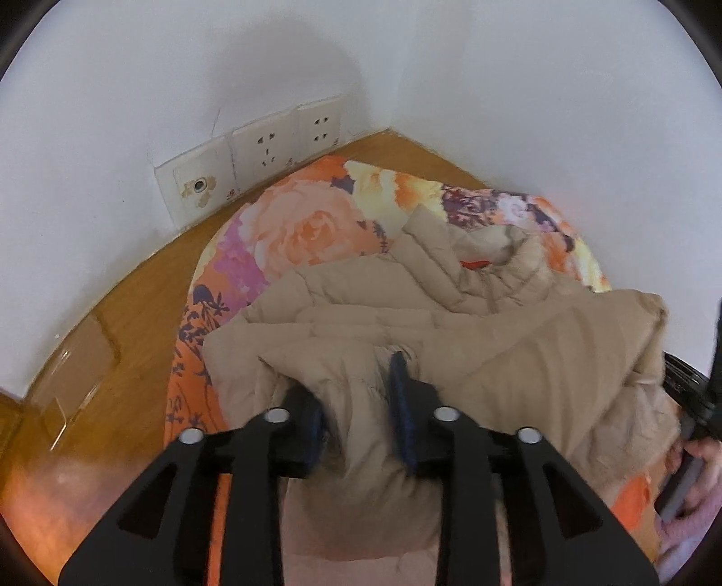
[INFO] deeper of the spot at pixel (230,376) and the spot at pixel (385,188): the spot at pixel (385,188)
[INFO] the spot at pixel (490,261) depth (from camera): 27 cm
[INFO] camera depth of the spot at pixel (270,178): 31 cm
